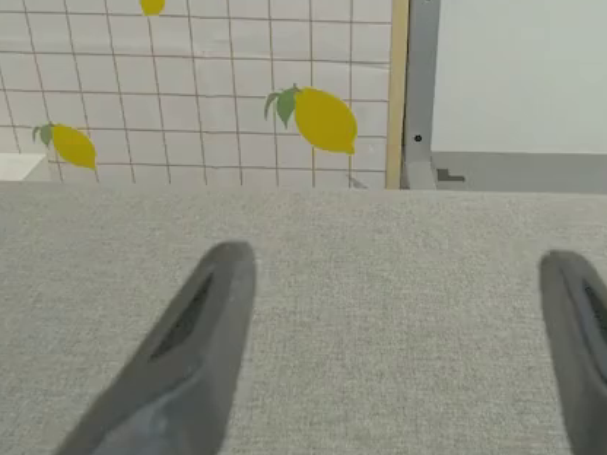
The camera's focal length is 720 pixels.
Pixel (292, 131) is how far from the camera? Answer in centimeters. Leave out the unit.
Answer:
94.7
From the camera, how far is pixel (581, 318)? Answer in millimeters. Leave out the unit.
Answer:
90
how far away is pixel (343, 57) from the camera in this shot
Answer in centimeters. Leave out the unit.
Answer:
88.6
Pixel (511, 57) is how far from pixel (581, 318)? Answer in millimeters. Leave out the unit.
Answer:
1020
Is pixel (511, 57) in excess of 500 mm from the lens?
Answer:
yep
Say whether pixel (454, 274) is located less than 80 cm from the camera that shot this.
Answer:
yep
